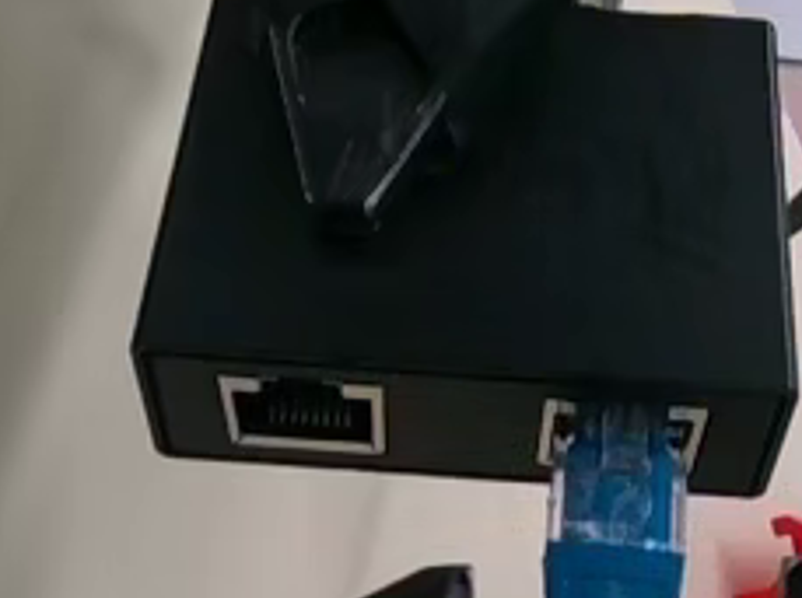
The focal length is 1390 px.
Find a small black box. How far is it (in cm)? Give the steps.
Location: (600, 257)
Endpoints: (161, 217), (786, 261)
Size in the image = sqrt((786 - 161)^2 + (261 - 217)^2) = 627 px
Physical size: about 5.4 cm
Distance from the camera = focal length * physical size / size in the image = 1390 * 5.4 / 627 = 12.0 cm
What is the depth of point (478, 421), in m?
0.116
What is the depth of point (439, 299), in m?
0.112
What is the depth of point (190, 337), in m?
0.112
